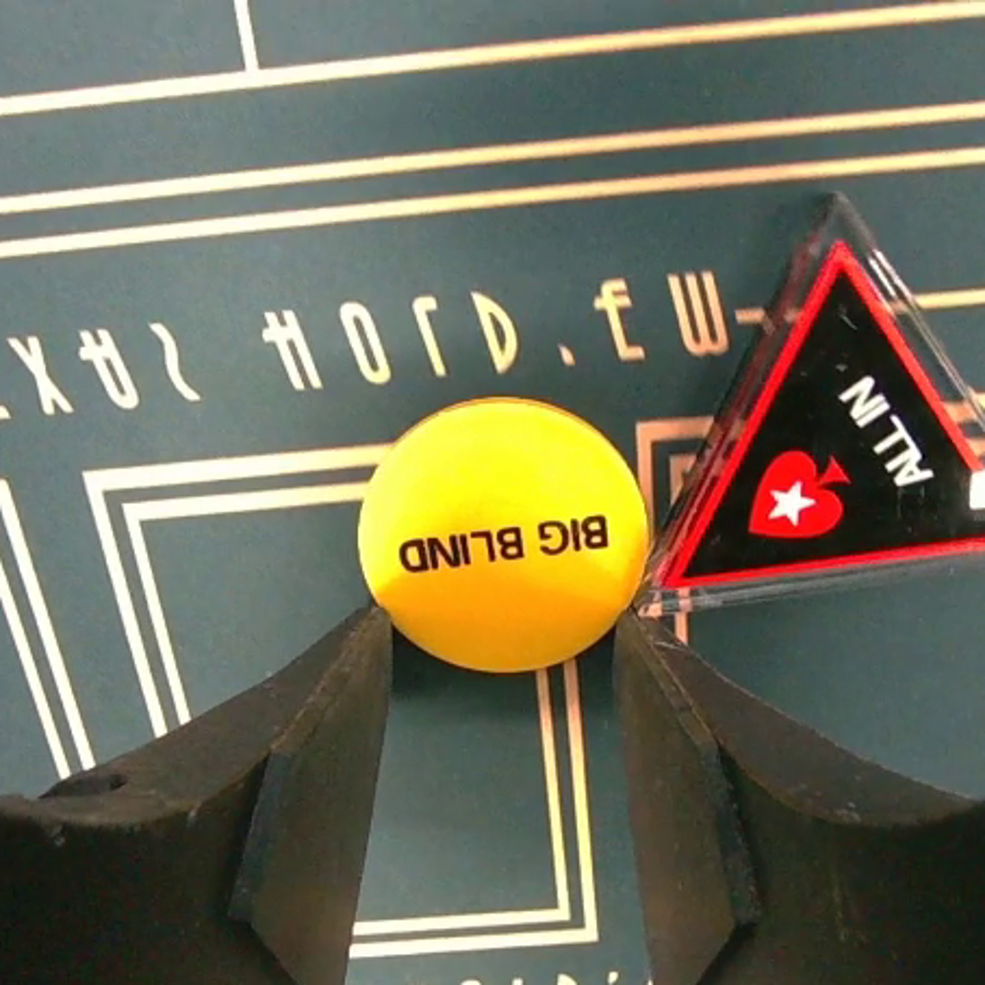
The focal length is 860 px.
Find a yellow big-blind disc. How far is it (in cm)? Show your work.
Location: (506, 519)
Edges: (359, 535), (647, 535)
Span in pixels = 647 - 359 = 288 px
Physical span ≈ 4.7 cm
Distance from the camera = focal length · physical span / span in pixels = 860 · 4.7 / 288 = 14.0 cm
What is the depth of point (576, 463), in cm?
13.3
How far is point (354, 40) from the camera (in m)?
0.119
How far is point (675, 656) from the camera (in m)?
0.117
